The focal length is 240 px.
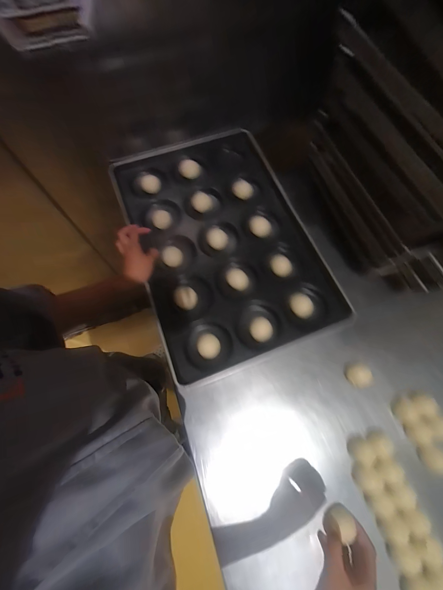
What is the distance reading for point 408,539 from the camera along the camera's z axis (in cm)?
43.5

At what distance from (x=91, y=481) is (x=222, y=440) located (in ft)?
1.238

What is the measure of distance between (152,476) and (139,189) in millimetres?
646

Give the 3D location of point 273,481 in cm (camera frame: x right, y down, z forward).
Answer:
(10.4, 36.8, 48.2)

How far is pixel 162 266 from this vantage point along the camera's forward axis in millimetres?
558

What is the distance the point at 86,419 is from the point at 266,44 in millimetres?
938

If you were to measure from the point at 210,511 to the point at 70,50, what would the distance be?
2.883 ft

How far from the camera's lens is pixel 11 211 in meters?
0.680

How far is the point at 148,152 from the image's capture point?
0.653 meters

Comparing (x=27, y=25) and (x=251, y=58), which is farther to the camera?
(x=251, y=58)

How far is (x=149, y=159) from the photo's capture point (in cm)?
65.1

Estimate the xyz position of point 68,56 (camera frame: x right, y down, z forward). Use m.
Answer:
(-0.277, -0.433, 0.441)

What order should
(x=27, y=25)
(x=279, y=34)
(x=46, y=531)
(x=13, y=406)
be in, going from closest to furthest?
(x=46, y=531) → (x=13, y=406) → (x=27, y=25) → (x=279, y=34)

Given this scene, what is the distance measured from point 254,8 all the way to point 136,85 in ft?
1.066

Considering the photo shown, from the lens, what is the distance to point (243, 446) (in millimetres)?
505

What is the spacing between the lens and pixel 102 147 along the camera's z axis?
75.0 cm

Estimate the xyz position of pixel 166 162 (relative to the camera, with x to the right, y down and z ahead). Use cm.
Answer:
(-15.0, -36.1, 66.1)

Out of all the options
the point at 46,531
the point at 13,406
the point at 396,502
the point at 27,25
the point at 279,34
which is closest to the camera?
the point at 46,531

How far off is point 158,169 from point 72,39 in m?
0.283

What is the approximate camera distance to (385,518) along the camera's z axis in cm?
45.2

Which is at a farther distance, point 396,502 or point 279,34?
point 279,34

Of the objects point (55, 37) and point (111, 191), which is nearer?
point (55, 37)

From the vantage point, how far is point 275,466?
19.23 inches
